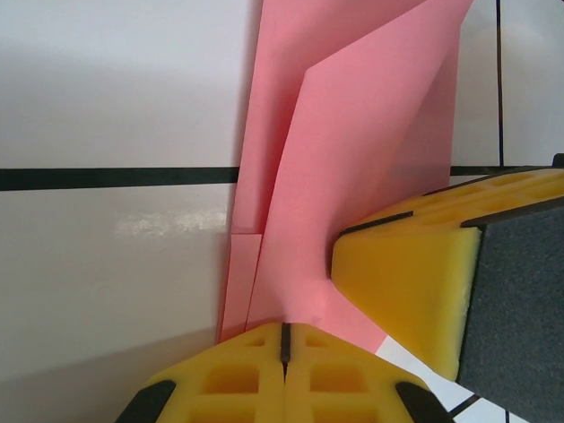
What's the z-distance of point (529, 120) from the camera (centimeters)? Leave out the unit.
18.4
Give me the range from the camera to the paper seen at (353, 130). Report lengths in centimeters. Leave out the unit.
10.6
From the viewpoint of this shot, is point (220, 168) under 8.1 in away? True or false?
True
